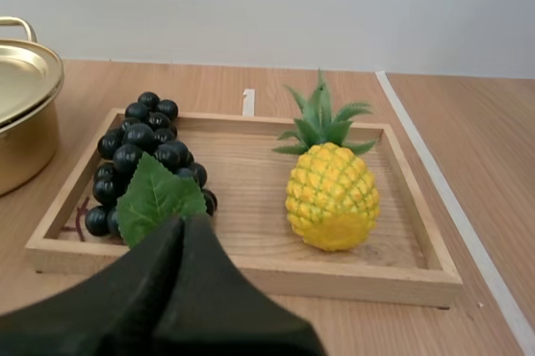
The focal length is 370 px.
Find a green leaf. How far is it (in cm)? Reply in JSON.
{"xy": [158, 200], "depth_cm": 22.4}
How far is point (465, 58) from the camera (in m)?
0.457
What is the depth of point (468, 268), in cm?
24.7
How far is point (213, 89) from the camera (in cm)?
43.8
